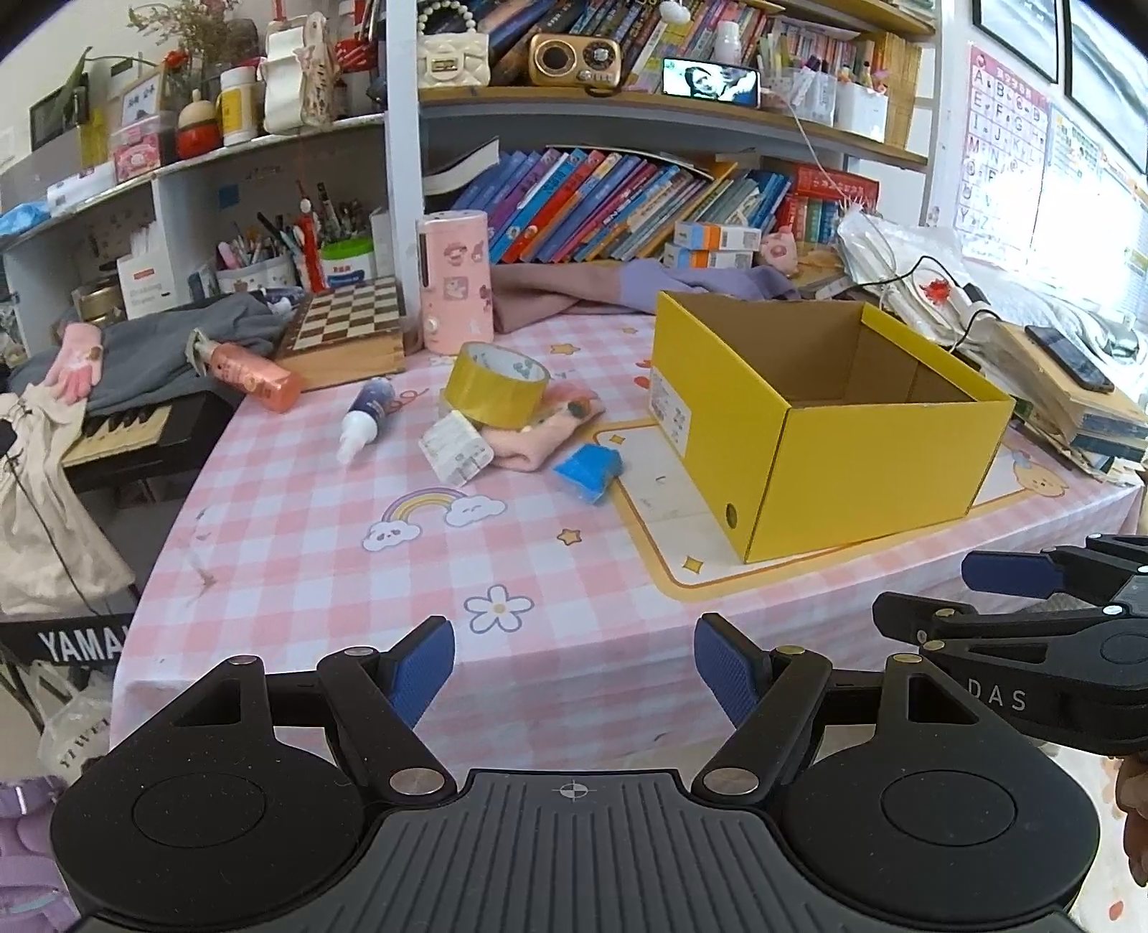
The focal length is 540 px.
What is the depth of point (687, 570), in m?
0.335
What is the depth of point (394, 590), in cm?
31.4
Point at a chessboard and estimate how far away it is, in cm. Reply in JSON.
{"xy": [344, 335], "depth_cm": 53.0}
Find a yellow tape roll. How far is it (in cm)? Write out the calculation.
Pixel: (496, 387)
Endpoints: (452, 369), (538, 403)
Size in the image = √((538 − 452)² + (403 − 369)²) = 92 px
Actual size ≈ 7.5 cm
Distance from the camera = focal length × actual size ÷ size in the image = 540 × 7.5 ÷ 92 = 44.0 cm
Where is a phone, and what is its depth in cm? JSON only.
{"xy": [683, 76], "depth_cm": 60.9}
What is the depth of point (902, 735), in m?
0.062
